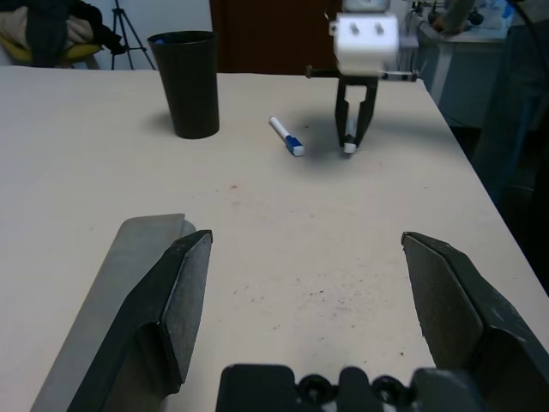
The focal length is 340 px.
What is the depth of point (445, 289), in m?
0.090
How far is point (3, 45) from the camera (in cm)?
141.4
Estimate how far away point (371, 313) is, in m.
0.214
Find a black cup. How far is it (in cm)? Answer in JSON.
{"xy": [185, 55], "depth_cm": 36.6}
